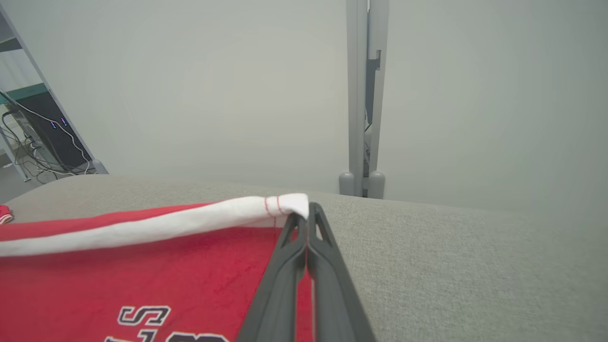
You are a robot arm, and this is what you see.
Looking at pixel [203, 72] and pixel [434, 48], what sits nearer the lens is pixel [434, 48].
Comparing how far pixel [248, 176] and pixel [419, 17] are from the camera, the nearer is pixel [419, 17].
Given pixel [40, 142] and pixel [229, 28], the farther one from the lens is pixel [40, 142].
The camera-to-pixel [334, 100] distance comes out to 51 centimetres.
